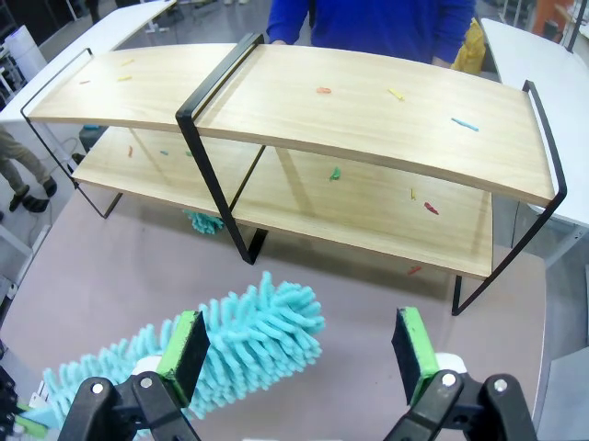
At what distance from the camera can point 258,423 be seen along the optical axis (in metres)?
0.480

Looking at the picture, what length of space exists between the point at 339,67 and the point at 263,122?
0.136 meters

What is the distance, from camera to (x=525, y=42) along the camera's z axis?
41.48 inches

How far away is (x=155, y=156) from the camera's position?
0.596 meters

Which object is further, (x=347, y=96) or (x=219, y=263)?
(x=219, y=263)

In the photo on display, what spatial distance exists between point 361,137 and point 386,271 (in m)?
0.346

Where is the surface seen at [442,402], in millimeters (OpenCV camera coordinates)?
(41, 48, 77)

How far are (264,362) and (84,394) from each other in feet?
0.643

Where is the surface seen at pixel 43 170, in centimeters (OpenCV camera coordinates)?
(-186.4, -42.2, 194.9)

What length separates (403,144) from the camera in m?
0.308

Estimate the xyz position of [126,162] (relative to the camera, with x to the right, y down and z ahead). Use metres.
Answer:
(-0.336, -0.130, 0.598)

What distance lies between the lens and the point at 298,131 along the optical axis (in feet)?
1.080

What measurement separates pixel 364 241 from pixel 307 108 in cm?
20.2

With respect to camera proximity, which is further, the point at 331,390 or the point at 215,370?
the point at 331,390

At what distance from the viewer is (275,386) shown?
0.511m

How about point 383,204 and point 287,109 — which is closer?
point 287,109

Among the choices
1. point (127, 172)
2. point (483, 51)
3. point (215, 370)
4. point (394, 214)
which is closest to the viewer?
point (215, 370)

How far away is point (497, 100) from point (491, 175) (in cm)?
13.7

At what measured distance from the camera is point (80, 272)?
2.166ft

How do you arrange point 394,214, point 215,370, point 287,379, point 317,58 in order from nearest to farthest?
point 215,370
point 317,58
point 394,214
point 287,379

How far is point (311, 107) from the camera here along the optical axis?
1.141ft

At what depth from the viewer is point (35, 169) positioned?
1.877 meters

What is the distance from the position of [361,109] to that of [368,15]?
517 millimetres
